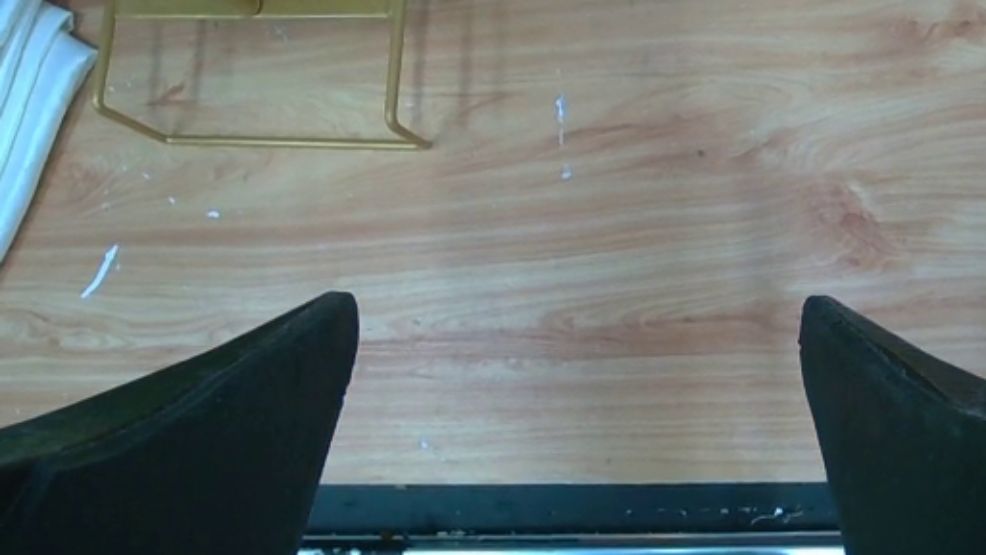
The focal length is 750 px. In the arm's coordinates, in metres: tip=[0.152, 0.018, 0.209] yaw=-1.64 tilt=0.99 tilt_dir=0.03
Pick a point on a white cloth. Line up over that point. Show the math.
White cloth: at (43, 60)
Going straight down, the gripper lands at: (658, 308)
Error right in the image: about -0.330 m
Error up in the image: about 0.131 m
Image right, in the arm's axes = (cos(yaw), sin(yaw)) = (cos(-1.64), sin(-1.64)) = (-0.069, -0.998)
Image up, in the arm's axes = (-sin(yaw), cos(yaw)) = (0.998, -0.069)
Move = error right * image right + error up * image up = -0.330 * (-0.069, -0.998) + 0.131 * (0.998, -0.069) = (0.154, 0.320) m
New position = tip + move = (0.152, 0.018) + (0.154, 0.320) = (0.306, 0.338) m
Length of the move = sqrt(0.154^2 + 0.320^2) = 0.355 m
Already lined up (within 0.02 m)? 0.355 >= 0.02, so no
